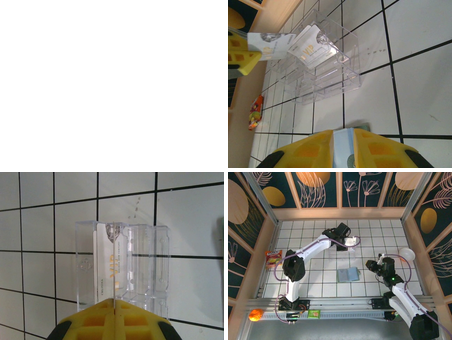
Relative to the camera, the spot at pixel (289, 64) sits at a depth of 49 centimeters.
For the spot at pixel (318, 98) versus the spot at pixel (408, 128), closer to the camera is the spot at pixel (408, 128).
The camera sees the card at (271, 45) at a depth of 18 centimeters.
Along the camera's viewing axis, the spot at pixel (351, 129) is 22 centimeters out.
